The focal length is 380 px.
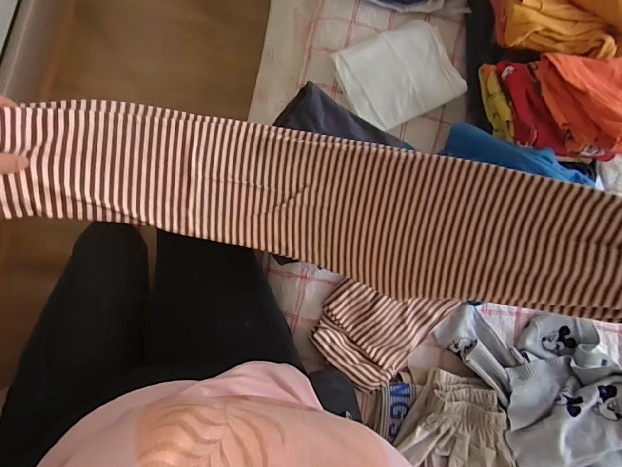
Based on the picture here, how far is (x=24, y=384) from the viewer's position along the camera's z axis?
1.530ft

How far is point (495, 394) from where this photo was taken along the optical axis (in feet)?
1.96

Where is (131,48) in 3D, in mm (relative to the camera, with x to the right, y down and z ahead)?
(-546, -564, 1094)

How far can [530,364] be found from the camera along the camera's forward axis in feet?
2.06

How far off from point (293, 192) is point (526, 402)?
47.1cm

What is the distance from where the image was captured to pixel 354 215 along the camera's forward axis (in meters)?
0.49

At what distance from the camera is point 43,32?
92.2 centimetres

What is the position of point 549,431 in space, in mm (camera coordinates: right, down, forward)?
(345, 285, 583)

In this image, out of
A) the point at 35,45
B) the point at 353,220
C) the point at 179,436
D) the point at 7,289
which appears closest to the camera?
the point at 179,436

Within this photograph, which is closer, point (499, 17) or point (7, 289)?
point (499, 17)

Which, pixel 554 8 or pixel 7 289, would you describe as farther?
pixel 7 289

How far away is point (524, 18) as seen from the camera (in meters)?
0.56

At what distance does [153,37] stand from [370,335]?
1083 millimetres

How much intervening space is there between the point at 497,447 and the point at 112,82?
4.145 ft

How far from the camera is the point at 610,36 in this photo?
0.57m

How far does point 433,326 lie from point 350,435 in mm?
412

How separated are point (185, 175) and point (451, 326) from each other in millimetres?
477

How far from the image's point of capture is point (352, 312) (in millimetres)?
591

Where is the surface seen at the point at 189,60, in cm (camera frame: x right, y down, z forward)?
(-37.8, -53.9, 112.8)

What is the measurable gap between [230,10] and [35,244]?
0.90m

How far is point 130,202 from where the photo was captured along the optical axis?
1.346ft

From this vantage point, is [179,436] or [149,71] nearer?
[179,436]

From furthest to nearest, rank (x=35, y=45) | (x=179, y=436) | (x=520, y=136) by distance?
(x=35, y=45) > (x=520, y=136) > (x=179, y=436)
